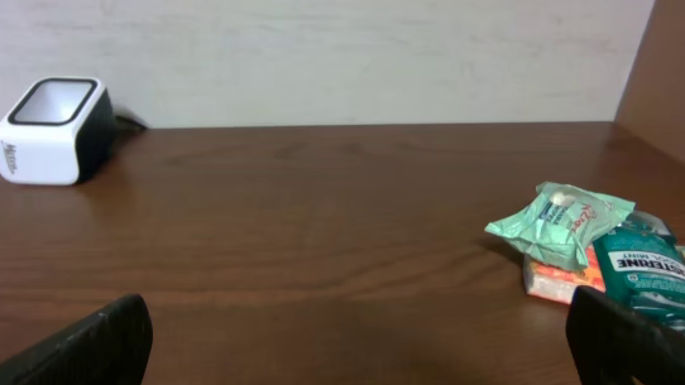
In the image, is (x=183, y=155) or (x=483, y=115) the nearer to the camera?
(x=183, y=155)

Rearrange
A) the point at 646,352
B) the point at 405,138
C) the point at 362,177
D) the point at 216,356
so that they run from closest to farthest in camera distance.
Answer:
1. the point at 646,352
2. the point at 216,356
3. the point at 362,177
4. the point at 405,138

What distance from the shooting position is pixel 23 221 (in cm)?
39.2

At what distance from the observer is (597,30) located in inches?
22.84

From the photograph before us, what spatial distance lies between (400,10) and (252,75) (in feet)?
0.69

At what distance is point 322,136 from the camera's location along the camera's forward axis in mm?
575

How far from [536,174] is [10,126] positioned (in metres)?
0.59

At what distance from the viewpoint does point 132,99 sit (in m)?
0.54

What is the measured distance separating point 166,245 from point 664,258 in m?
0.42

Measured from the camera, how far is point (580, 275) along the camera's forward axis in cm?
31.7

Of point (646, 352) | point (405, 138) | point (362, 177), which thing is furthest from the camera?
point (405, 138)

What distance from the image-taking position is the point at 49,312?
30.6cm

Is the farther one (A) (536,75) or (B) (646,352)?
(A) (536,75)

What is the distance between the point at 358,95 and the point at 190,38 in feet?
0.76

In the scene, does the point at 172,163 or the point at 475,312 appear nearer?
the point at 475,312

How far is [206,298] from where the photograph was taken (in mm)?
325

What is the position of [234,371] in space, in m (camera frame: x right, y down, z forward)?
(-0.071, 0.118, 0.273)

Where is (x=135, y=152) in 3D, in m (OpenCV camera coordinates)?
(-0.261, -0.052, 0.521)

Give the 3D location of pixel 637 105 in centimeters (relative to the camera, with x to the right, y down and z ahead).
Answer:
(45.9, -13.6, 61.8)

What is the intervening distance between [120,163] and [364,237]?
31.4cm

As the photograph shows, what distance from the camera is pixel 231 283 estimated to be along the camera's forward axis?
340mm

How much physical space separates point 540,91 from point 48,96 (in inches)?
25.76

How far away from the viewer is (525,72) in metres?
0.60
